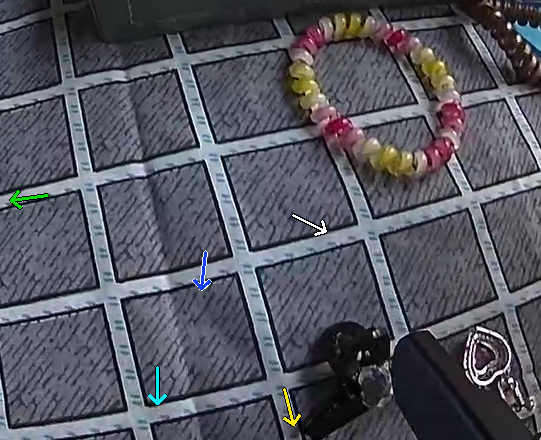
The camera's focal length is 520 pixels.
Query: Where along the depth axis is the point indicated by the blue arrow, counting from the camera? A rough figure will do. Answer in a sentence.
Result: I'd estimate 6 in.
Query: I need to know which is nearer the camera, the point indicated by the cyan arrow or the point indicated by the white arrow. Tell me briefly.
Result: The point indicated by the cyan arrow, I think.
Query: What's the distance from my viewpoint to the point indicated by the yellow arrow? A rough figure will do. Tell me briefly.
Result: Roughly 6 in from the viewpoint.
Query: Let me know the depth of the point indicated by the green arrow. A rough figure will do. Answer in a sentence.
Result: It's 6 in away.
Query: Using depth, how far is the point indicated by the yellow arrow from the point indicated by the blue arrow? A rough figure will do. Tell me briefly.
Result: Close to 2 in.
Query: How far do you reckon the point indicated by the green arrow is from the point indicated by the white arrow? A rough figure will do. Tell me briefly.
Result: Close to 4 in.
